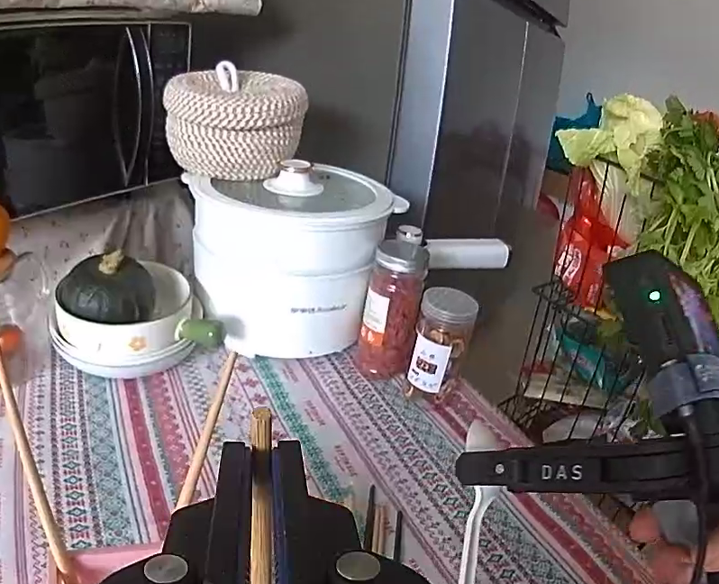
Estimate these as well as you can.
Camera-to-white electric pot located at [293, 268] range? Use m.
0.570

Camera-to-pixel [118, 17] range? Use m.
0.622

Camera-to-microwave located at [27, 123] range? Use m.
0.567

